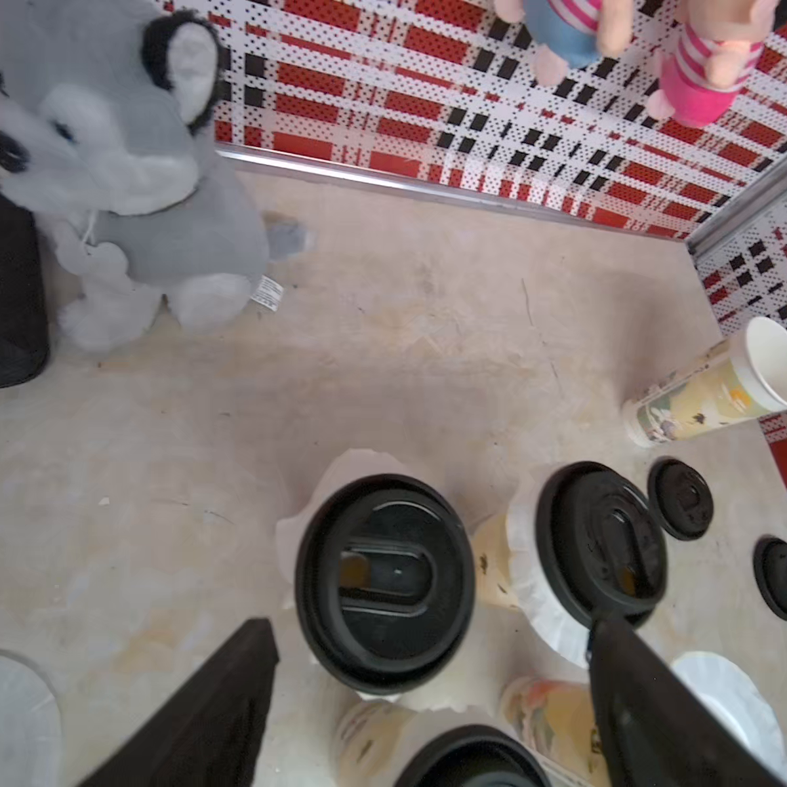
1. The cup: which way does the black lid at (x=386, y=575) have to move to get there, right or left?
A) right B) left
A) right
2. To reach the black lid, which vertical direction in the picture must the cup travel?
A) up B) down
B) down
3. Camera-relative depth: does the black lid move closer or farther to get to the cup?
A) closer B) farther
B) farther
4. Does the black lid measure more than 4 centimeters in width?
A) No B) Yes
B) Yes
